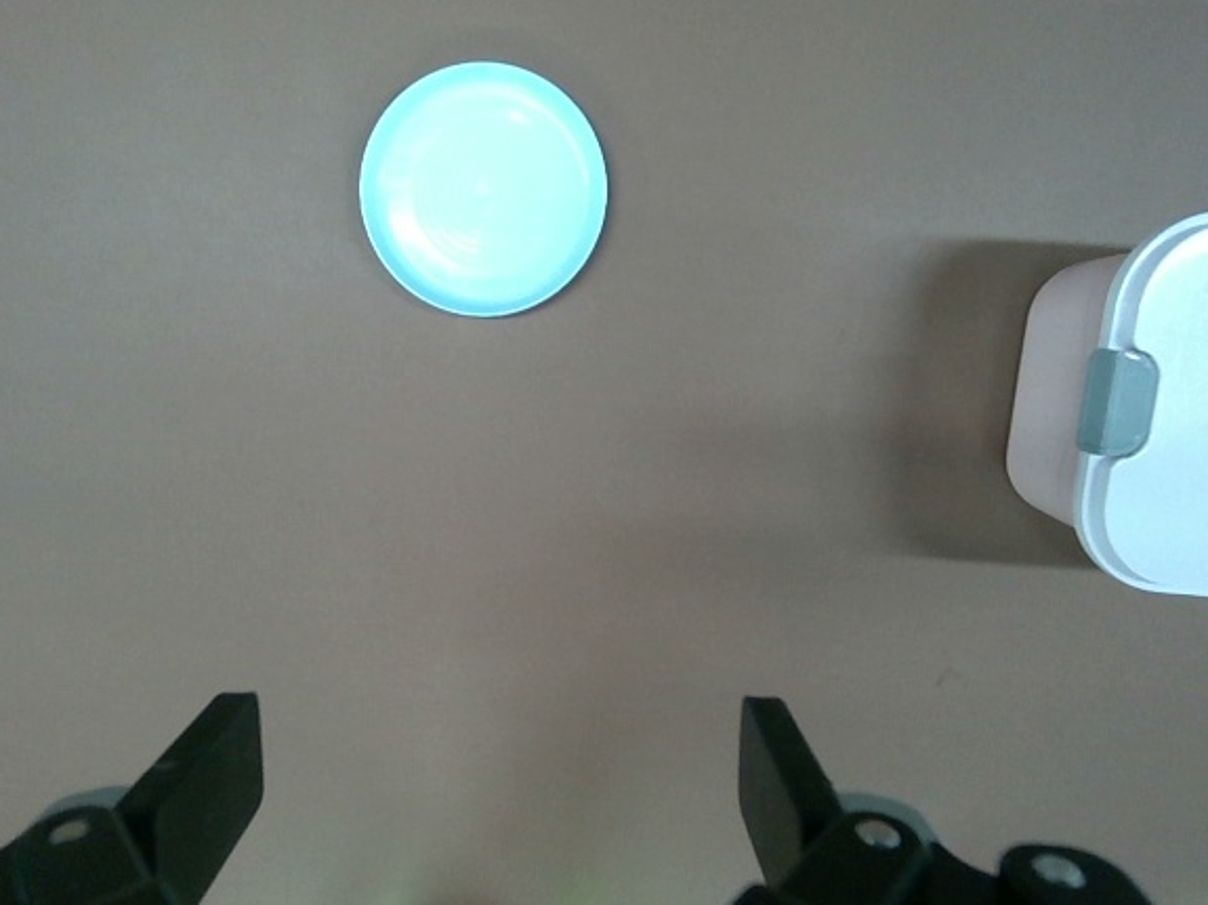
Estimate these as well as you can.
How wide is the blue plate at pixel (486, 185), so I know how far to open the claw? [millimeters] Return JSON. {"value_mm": 184}
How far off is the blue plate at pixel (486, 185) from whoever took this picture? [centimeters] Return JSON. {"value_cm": 61.8}
